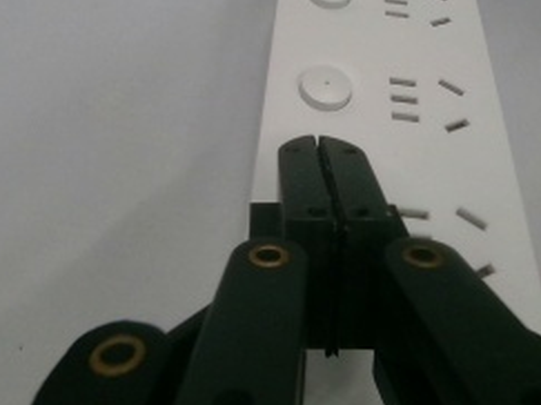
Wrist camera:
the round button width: 0.014 m
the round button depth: 0.130 m
